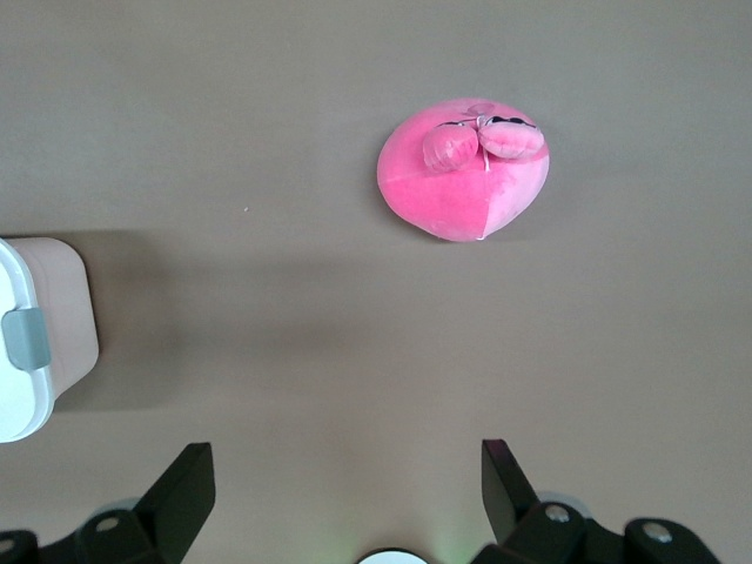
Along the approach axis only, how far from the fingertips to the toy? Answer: 0.293 metres
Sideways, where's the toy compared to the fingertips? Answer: right 0.097 metres
